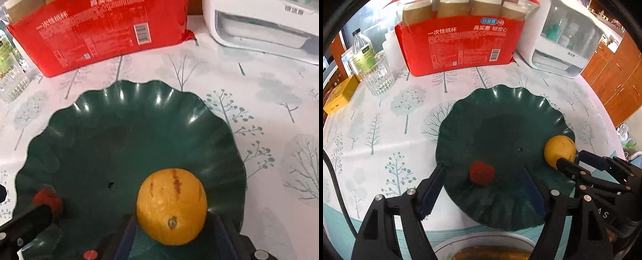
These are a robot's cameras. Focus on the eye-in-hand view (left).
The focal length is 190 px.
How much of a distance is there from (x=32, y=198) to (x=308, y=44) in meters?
0.475

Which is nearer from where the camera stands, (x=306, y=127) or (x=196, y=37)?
(x=306, y=127)

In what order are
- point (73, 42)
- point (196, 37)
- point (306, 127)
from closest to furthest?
point (306, 127) < point (73, 42) < point (196, 37)

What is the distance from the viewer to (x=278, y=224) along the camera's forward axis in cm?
13.3

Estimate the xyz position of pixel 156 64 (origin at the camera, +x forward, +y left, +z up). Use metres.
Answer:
(0.284, 0.006, 0.102)

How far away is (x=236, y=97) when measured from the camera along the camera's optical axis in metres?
0.225

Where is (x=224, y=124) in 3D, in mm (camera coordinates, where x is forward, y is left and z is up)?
(169, -60, 6)

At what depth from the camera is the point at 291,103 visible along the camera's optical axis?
0.690ft

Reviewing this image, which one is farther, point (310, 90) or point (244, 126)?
point (310, 90)

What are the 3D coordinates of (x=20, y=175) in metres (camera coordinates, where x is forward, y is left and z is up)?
(0.176, 0.166, -0.043)

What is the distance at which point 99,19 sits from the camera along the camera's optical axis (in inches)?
9.58

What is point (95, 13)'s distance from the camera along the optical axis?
23.2 centimetres

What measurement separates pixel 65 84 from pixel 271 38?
1.179 feet

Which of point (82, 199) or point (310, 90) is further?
point (310, 90)

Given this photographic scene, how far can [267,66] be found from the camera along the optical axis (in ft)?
0.852

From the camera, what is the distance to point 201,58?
0.921 feet

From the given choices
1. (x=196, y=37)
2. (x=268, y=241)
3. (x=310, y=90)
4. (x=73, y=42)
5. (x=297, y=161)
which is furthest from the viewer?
(x=196, y=37)

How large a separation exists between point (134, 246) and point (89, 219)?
51mm

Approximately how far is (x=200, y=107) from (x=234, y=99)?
6.3 centimetres

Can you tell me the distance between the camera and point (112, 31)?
0.872 ft

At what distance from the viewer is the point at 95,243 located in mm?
142

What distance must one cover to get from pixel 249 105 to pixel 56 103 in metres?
0.279

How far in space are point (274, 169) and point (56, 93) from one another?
0.336m
